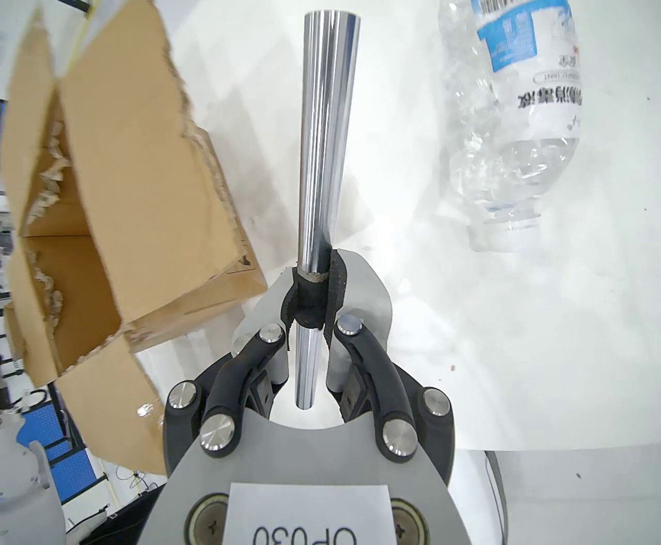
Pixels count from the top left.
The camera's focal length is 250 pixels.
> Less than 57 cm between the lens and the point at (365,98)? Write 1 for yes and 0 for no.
0
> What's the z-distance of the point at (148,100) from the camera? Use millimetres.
~156 mm
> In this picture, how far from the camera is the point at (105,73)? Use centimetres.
~16.9 cm
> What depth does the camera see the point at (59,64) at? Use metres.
~2.173 m
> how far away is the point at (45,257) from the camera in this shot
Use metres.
~0.360 m
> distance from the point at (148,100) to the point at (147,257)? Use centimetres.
~10.4 cm
